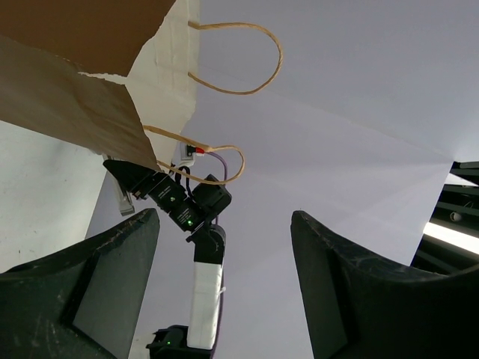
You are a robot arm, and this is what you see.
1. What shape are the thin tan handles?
Curved loops
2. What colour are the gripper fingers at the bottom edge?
The gripper fingers are black.
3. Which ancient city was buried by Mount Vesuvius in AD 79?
Pompeii
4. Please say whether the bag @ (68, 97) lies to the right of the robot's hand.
no
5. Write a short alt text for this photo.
A gripper's wrist view shows a paper bag with looped handles, with a black and white robot arm behind it.
